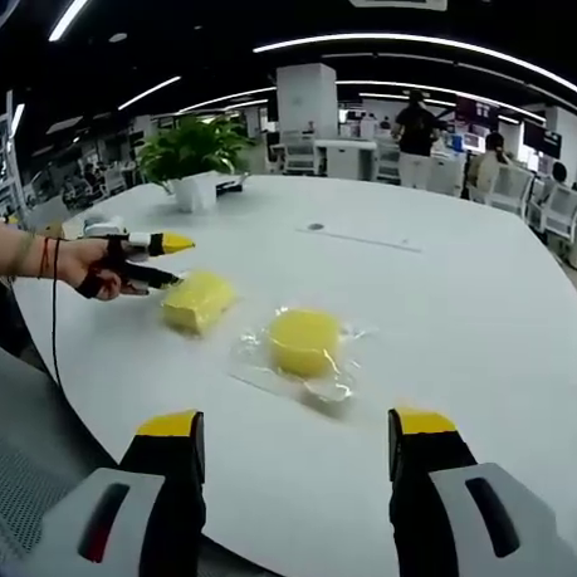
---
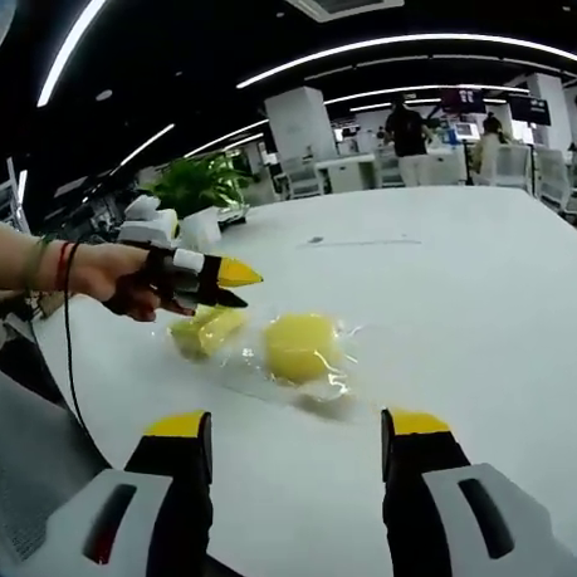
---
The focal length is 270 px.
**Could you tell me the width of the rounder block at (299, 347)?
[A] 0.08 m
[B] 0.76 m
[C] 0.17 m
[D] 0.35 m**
[A] 0.08 m

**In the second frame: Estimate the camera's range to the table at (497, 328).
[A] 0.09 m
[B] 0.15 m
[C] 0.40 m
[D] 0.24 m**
[D] 0.24 m

